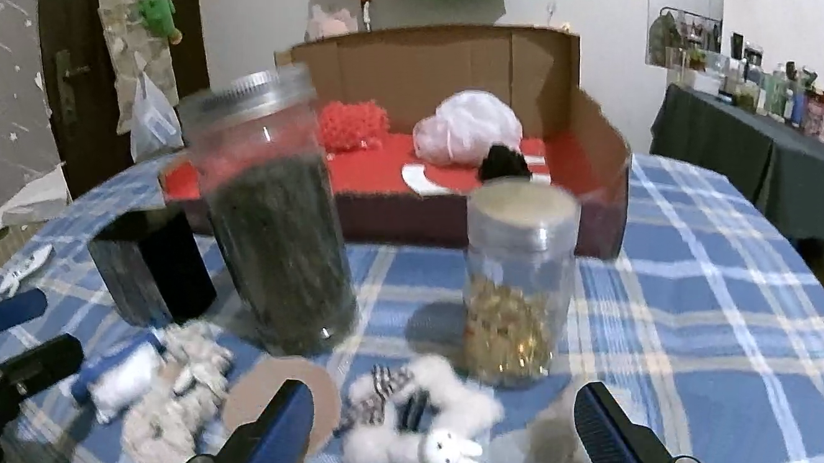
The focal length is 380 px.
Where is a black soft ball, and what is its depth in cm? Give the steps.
Location: (503, 163)
Endpoints: (479, 164), (525, 160)
Span in the image = sqrt((525 - 479)^2 + (164 - 160)^2) = 46 px
Physical span: about 3.9 cm
Distance = focal length * physical span / span in the image = 380 * 3.9 / 46 = 32.2 cm
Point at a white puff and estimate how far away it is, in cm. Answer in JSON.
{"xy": [470, 127], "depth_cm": 32.7}
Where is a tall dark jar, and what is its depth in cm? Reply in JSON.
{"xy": [277, 235], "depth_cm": 13.9}
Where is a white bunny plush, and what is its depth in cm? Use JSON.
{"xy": [420, 439], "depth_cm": 12.7}
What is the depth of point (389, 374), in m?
0.156
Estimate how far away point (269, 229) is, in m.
0.136
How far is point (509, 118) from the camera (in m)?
0.334
